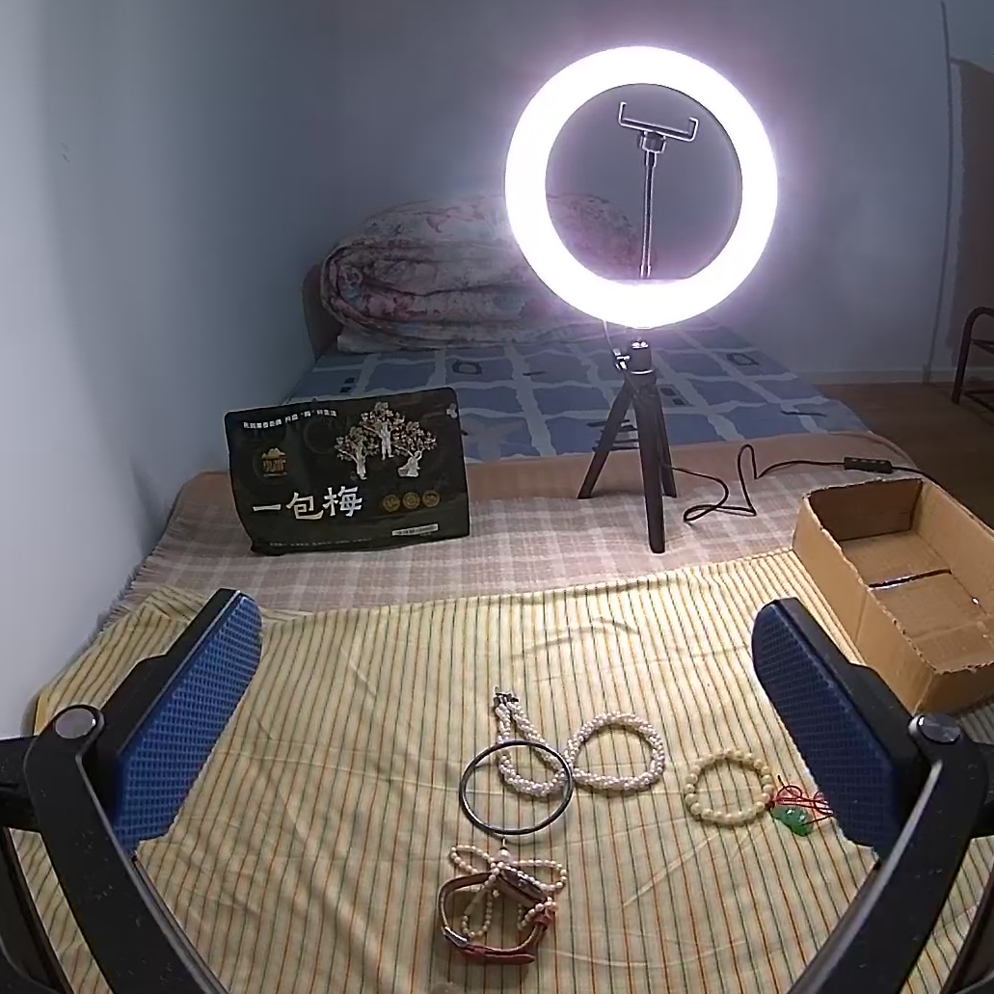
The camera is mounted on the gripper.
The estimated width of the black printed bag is 14.9 centimeters.
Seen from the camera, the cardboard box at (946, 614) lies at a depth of 40.6 centimeters.
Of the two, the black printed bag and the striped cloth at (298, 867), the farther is the black printed bag.
